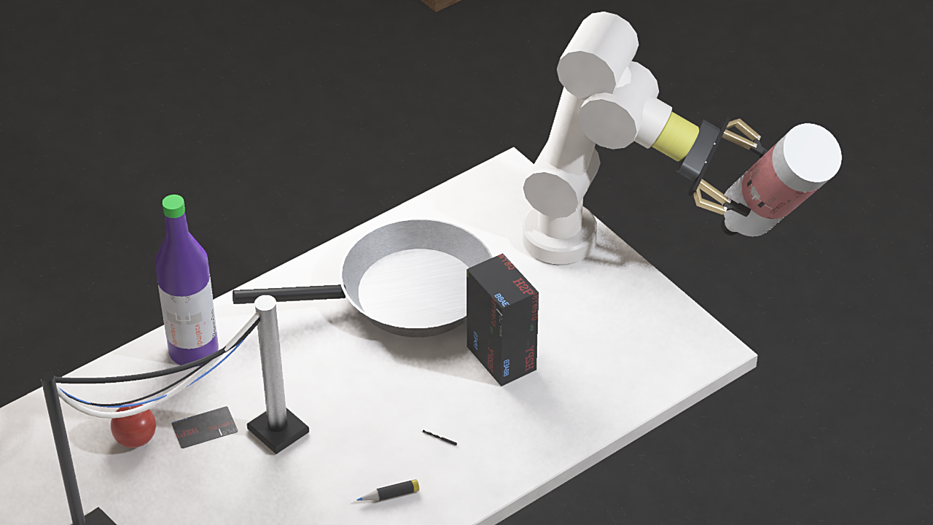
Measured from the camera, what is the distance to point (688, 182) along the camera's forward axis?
4.610 m

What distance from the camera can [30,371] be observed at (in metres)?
4.207

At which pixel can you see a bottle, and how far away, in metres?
(783, 179), 2.902 metres

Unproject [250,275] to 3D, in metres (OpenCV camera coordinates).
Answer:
(-0.463, 0.027, 4.405)

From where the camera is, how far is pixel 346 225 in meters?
4.514

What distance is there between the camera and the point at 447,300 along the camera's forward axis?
10.406ft

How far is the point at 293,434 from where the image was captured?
2.964 m

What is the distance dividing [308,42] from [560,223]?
191.0 cm

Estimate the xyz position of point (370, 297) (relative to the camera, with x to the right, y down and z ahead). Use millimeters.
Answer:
(-148, 55, 3176)

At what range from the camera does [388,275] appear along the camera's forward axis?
3211mm

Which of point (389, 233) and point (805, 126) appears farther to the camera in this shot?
point (389, 233)

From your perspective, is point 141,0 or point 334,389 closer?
point 334,389

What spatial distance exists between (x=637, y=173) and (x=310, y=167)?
0.739 metres

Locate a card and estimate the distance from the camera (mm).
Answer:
(204, 427), 2992 mm

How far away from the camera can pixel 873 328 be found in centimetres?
428.6

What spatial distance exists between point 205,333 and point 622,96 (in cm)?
70.5

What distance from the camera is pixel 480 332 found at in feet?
9.962

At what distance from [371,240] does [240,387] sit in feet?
1.102
